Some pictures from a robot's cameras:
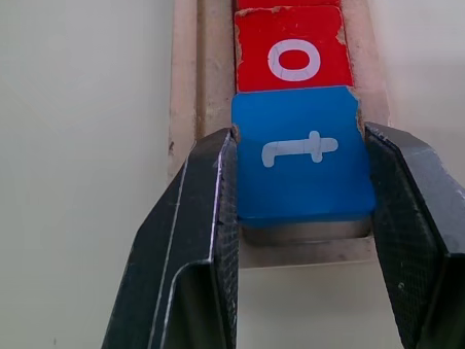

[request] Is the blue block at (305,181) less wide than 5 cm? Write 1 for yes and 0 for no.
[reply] 1
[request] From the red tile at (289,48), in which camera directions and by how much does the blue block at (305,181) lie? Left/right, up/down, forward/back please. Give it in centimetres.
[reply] right: 0.2 cm; down: 3.3 cm; back: 2.1 cm
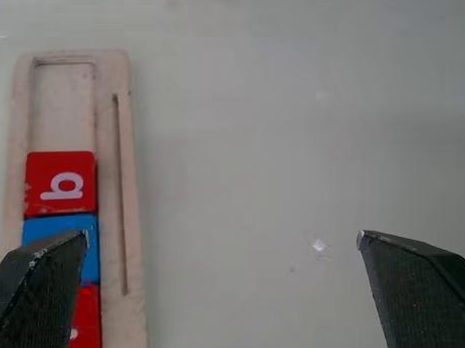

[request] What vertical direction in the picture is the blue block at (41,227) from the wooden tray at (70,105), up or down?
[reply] down
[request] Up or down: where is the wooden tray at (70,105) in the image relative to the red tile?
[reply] up
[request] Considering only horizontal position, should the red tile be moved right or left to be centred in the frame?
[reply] right
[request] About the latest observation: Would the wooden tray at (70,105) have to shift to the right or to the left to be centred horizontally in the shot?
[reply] right
